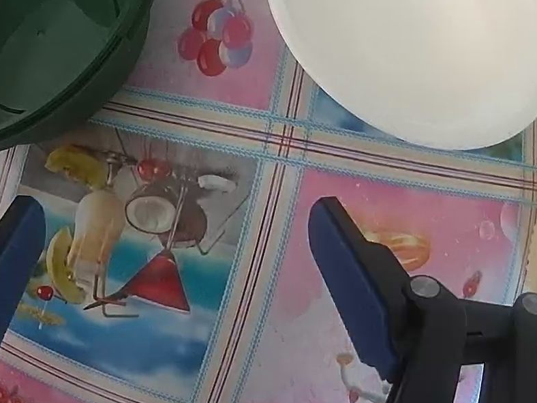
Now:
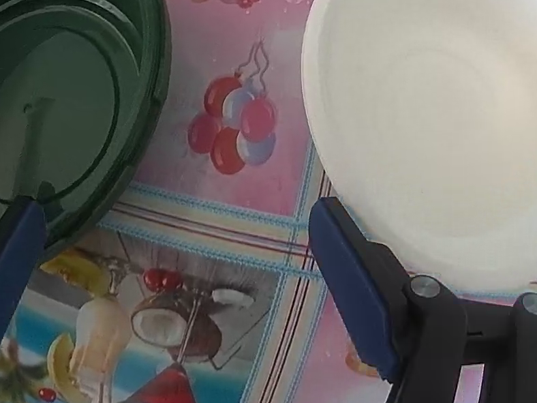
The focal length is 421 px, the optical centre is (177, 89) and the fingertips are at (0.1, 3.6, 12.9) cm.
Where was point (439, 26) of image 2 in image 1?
out of view
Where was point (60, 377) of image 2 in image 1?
[58, 273]
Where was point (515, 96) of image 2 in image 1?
[465, 9]
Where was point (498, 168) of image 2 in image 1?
[455, 73]
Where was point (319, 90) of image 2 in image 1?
[282, 0]
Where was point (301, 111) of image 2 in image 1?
[273, 24]
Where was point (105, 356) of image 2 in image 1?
[100, 246]
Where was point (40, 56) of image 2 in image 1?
out of view
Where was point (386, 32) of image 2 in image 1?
out of view
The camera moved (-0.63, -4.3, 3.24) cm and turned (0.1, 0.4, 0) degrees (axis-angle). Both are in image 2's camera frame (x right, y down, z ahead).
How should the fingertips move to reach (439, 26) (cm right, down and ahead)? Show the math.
Match in image 1: out of view, so can't triangulate
Depth ~ 17.1 cm
Right of the camera ~ 12.6 cm
Down from the camera ~ -3.0 cm
Offset = (right, down, depth) - fingertips = (12.6, -3.0, 17.1) - (0.1, 3.6, 12.9) = (12.5, -6.6, 4.2) cm
Between the fingers? no
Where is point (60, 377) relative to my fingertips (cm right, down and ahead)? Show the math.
Match in image 1: (58, 273)
Lens distortion: too large to triangulate
Depth ~ 15.9 cm
Right of the camera ~ -5.5 cm
Down from the camera ~ 13.5 cm
Offset = (right, down, depth) - fingertips = (-5.5, 13.5, 15.9) - (0.1, 3.6, 12.9) = (-5.6, 9.9, 3.0) cm
Between the fingers? no
